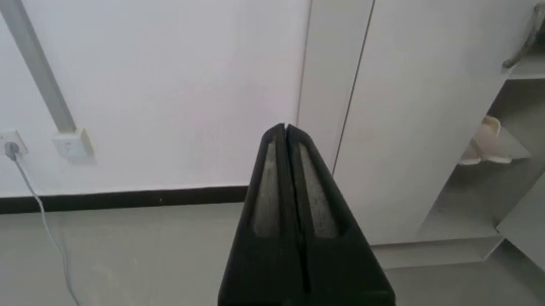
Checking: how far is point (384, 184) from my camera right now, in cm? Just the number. 58.9
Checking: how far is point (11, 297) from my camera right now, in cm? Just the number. 72.2
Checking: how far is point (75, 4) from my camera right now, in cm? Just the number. 55.0
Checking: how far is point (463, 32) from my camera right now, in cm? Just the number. 40.7
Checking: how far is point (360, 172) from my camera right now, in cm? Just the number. 55.4
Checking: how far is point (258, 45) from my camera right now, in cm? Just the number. 64.8
